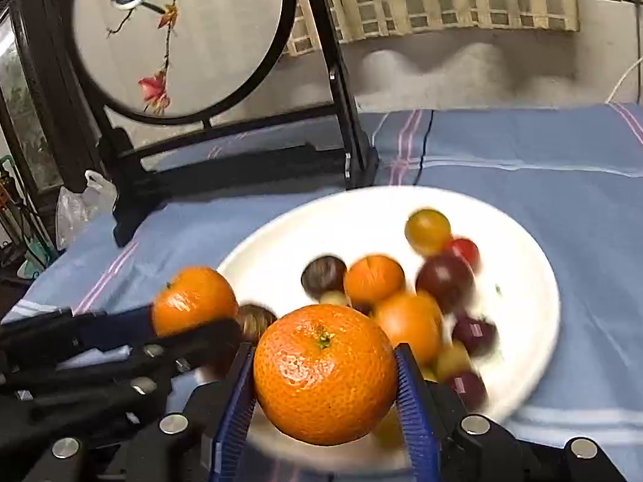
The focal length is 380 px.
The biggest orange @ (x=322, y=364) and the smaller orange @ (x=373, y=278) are 15.7 cm apart.
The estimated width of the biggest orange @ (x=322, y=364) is 4.2 cm.
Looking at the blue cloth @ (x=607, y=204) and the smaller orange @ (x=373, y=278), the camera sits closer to the smaller orange.
